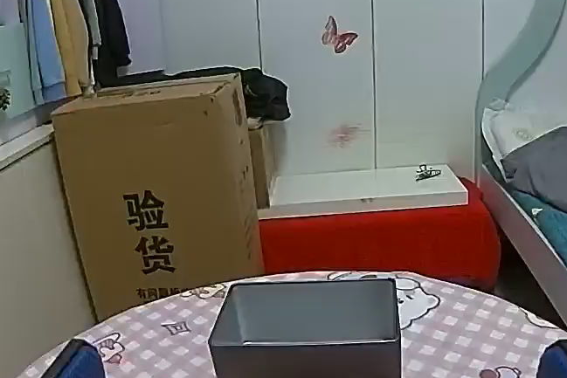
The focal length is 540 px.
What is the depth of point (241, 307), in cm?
47.7
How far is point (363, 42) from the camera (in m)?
1.830
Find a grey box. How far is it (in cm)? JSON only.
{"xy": [309, 327], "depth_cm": 48.4}
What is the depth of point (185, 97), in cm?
117.1
